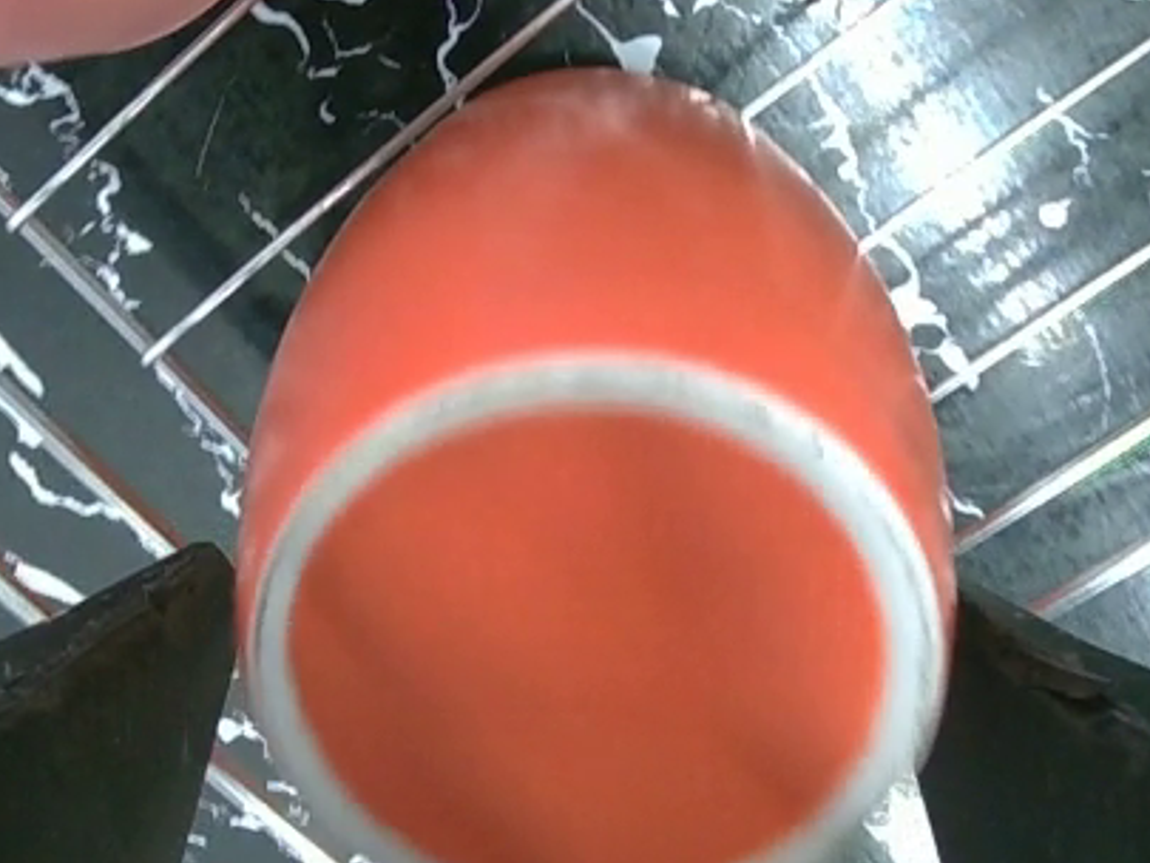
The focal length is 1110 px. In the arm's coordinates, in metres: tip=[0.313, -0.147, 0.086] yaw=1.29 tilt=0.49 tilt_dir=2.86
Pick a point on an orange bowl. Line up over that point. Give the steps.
Orange bowl: pixel (594, 552)
Where the gripper would land: (563, 571)
Gap right in the picture: about 0.003 m
Gap up in the picture: about 0.030 m
Picture right, in the arm's axes = (cos(yaw), sin(yaw)) = (cos(1.29), sin(1.29)) = (0.277, 0.961)
Picture up, in the arm's axes = (-sin(yaw), cos(yaw)) = (-0.961, 0.277)
Move = gap right * picture right + gap up * picture up = 0.003 * (0.277, 0.961) + 0.030 * (-0.961, 0.277) = (-0.028, 0.011) m
Target = tip + move = (0.313, -0.147) + (-0.028, 0.011) = (0.285, -0.136) m
Distance to move = sqrt((-0.028)^2 + 0.011^2) = 0.030 m
Already lined up (within 0.02 m)? 0.030 >= 0.02, so no
